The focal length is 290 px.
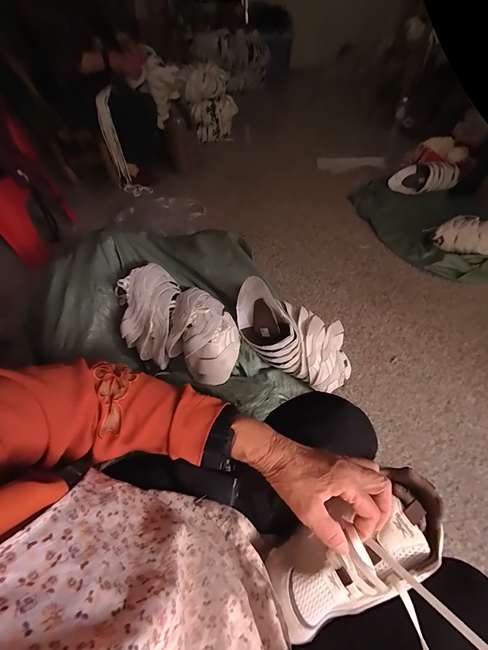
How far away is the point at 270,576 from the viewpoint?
0.970ft

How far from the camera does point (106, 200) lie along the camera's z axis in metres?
1.376

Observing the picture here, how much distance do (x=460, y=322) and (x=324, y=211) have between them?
0.827 meters

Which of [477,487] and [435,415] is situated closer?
[477,487]

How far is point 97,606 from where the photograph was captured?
172 mm

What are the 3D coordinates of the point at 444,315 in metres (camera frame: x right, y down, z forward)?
(0.740, -0.034, 1.073)

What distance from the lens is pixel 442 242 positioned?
1.226 m

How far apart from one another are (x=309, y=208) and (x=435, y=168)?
67.4 centimetres

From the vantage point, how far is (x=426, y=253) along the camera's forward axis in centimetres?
123.2

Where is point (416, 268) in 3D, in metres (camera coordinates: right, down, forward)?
(0.723, -0.237, 1.215)

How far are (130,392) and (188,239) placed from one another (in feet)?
2.374

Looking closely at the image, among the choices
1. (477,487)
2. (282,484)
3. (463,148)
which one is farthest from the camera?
(463,148)

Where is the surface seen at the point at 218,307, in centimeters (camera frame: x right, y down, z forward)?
(-6.9, -4.5, 77.3)

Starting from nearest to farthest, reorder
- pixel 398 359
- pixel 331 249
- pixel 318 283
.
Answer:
pixel 398 359, pixel 318 283, pixel 331 249

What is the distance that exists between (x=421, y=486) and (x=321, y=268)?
995mm

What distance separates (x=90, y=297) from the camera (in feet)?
2.459

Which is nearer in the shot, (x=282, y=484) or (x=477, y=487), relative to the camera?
(x=282, y=484)

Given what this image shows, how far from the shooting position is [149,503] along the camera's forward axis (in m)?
0.290

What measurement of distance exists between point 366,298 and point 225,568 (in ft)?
3.373

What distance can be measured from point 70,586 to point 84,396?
0.138 meters

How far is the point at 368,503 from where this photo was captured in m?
0.277

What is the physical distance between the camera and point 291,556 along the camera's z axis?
318 millimetres

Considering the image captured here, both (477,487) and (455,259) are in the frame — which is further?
(455,259)
